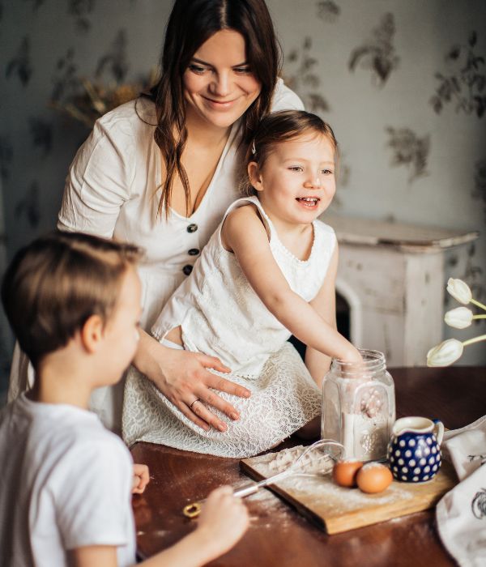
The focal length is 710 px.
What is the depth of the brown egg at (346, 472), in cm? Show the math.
Endpoints: (333, 466), (362, 466)
True span ≈ 4.5 cm
Apparent span = 362 - 333 = 29 px
Depth = focal length × true span / apparent span = 710 × 4.5 / 29 = 110.2 cm
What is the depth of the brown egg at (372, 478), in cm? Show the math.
Endpoints: (355, 479), (393, 479)
True span ≈ 5.6 cm
Apparent span = 393 - 355 = 38 px
Depth = focal length × true span / apparent span = 710 × 5.6 / 38 = 104.6 cm
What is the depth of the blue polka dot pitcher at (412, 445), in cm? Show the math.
Endpoints: (415, 416), (415, 483)
True span ≈ 10.3 cm
Apparent span = 483 - 416 = 67 px
Depth = focal length × true span / apparent span = 710 × 10.3 / 67 = 109.1 cm
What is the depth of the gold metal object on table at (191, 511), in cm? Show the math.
Endpoints: (182, 510), (201, 510)
True span ≈ 2.8 cm
Apparent span = 201 - 182 = 19 px
Depth = focal length × true span / apparent span = 710 × 2.8 / 19 = 104.6 cm
